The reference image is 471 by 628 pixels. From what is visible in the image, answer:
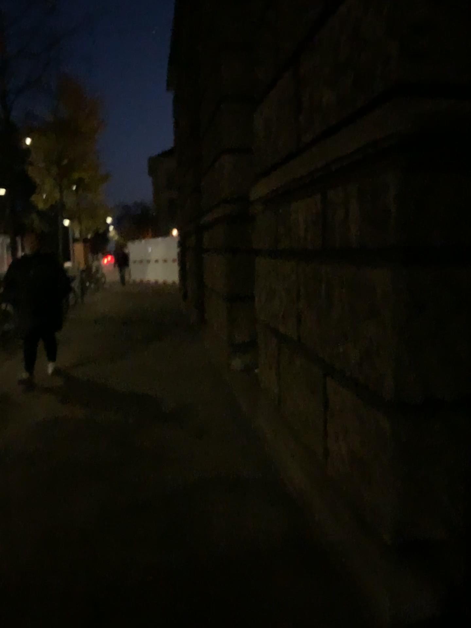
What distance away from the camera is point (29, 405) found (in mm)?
4734

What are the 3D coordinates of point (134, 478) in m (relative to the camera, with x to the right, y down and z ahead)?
(-0.59, 1.01, 3.12)

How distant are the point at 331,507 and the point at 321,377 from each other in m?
0.58

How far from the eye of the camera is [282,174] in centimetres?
274

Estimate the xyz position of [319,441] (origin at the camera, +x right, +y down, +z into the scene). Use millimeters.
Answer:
(406, 646, 2529)

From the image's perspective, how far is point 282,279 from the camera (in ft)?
10.4

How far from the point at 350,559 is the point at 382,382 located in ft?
2.65

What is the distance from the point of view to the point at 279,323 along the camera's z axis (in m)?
3.24

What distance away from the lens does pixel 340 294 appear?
7.20 ft

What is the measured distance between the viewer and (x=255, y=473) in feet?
10.3

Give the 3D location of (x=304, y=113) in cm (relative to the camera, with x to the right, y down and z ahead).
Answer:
(33, -93, 252)

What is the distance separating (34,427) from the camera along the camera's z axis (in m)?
4.12

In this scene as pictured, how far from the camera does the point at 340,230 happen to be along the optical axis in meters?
2.18

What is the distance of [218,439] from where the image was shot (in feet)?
12.1

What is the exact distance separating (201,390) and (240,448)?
147 centimetres
